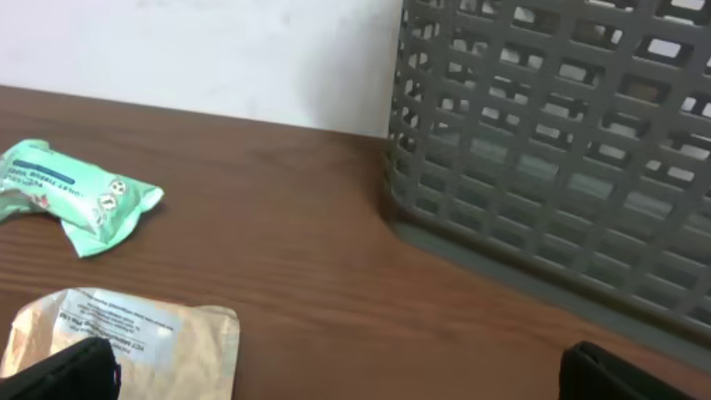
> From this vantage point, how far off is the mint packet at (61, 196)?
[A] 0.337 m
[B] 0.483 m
[A] 0.337 m
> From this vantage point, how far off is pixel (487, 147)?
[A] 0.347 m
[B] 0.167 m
[A] 0.347 m
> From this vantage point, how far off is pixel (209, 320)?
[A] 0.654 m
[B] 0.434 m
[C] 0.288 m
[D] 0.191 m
[C] 0.288 m
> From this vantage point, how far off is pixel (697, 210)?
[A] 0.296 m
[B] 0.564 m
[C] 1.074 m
[A] 0.296 m
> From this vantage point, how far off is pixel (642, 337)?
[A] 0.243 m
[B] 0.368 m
[B] 0.368 m
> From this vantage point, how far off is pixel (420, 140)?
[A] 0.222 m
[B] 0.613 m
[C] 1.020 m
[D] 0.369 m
[D] 0.369 m
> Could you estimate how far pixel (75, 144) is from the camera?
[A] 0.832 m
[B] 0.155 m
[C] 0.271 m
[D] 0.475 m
[D] 0.475 m
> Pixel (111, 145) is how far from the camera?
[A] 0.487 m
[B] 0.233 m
[A] 0.487 m
